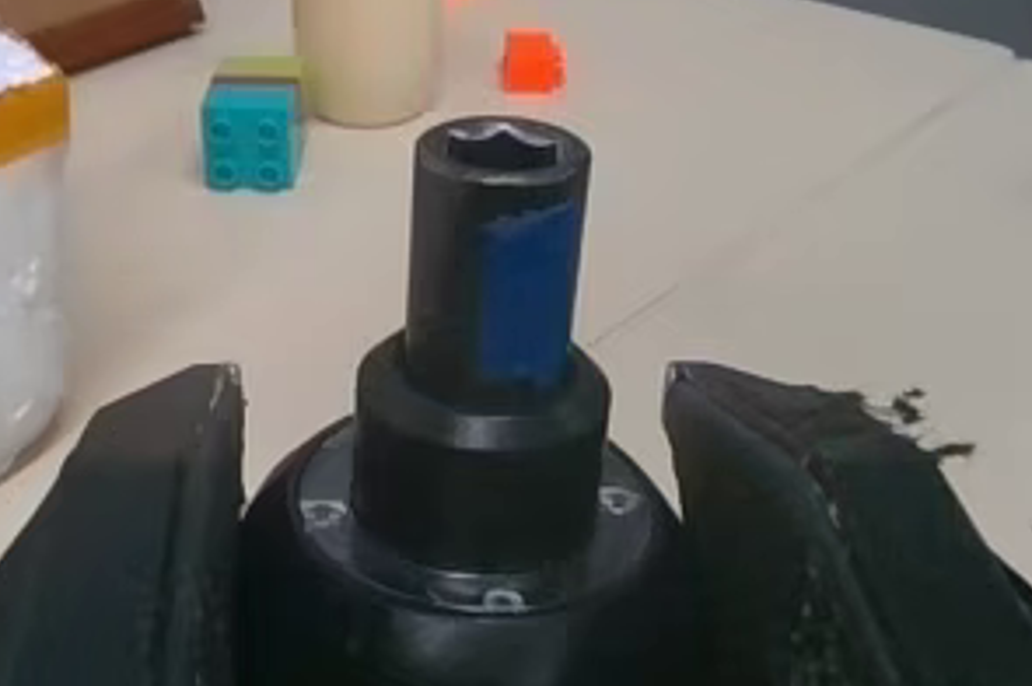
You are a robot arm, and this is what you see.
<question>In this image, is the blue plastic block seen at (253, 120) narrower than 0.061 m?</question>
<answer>yes</answer>
